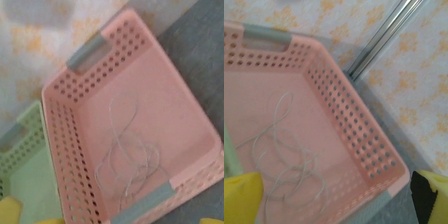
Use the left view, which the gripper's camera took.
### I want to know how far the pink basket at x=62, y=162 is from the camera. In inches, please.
Looks like 16.6 in.

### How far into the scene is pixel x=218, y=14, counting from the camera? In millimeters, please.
Depth: 444 mm.

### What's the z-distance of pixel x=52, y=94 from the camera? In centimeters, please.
Pixel x=52, y=94 sits about 51.9 cm away.

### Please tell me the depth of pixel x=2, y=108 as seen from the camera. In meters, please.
Its depth is about 0.527 m.

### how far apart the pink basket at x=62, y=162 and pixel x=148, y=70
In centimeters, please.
About 20.3 cm apart.

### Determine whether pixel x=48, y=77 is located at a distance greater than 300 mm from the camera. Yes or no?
yes

